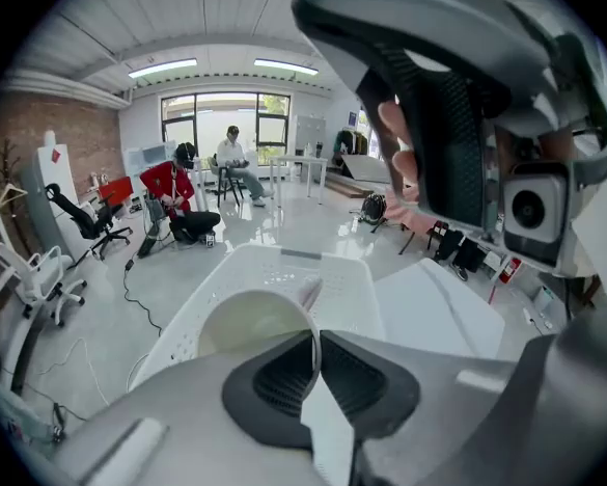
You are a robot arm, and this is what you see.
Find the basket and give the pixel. [336, 280]
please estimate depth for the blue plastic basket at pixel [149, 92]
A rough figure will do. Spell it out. Not found
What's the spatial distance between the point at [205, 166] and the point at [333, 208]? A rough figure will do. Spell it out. Thirteen feet
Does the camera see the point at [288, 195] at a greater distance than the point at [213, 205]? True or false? True
